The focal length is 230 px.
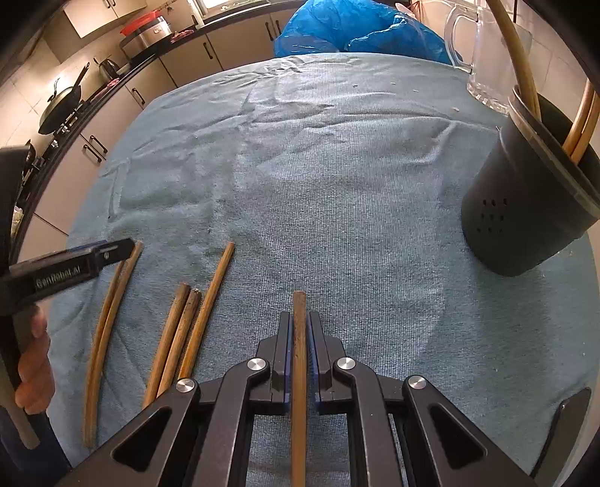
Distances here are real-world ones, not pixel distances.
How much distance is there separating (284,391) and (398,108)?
25.3 centimetres

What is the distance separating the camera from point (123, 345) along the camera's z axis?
0.14 m

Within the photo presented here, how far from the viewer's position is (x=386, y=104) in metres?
0.18

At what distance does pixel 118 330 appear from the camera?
0.488 ft

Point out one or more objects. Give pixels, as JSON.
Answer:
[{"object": "single chopstick", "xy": [299, 375]}, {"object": "dark holder", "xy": [525, 210]}]

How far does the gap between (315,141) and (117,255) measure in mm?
194

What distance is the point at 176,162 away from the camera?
21.1cm

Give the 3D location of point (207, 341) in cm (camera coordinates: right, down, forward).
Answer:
(-5.6, 5.2, 13.3)

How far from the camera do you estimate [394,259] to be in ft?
0.43

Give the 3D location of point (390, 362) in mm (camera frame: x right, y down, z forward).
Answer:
(52, 56, 110)

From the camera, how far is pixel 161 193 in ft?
0.64

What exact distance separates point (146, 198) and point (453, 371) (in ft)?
0.98

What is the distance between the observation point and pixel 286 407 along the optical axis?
65mm

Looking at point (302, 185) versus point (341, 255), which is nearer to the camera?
point (341, 255)

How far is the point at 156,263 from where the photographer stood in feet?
0.54

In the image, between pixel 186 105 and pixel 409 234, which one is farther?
pixel 186 105

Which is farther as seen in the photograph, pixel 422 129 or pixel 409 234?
pixel 422 129

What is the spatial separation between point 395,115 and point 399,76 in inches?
4.57
